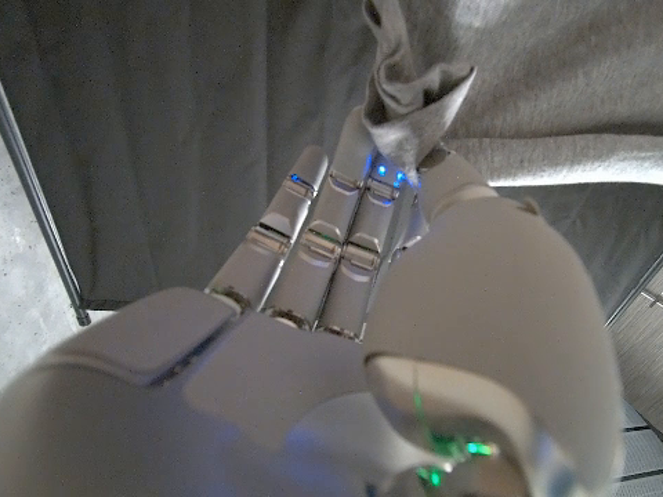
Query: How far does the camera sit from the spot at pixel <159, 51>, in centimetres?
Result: approximately 50.5 centimetres
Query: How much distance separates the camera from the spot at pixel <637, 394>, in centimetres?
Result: approximately 149.5 centimetres
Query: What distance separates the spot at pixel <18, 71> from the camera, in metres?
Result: approximately 0.514 metres
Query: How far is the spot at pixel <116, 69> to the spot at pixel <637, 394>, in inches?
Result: approximately 96.4 inches
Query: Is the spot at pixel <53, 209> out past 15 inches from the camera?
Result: yes
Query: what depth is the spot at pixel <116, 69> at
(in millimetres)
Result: approximately 516 millimetres
